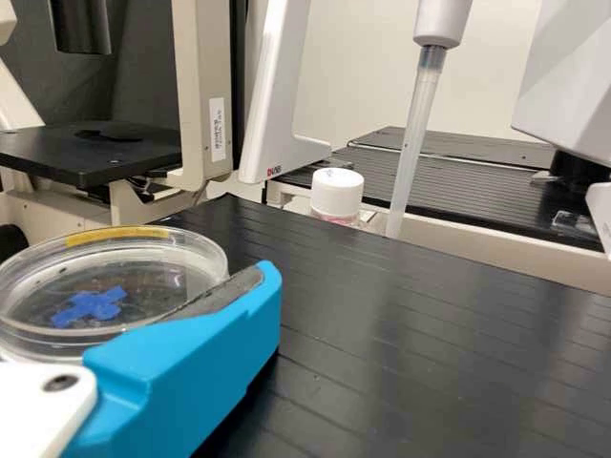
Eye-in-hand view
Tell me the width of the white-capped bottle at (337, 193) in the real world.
40mm
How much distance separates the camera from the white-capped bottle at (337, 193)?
326mm
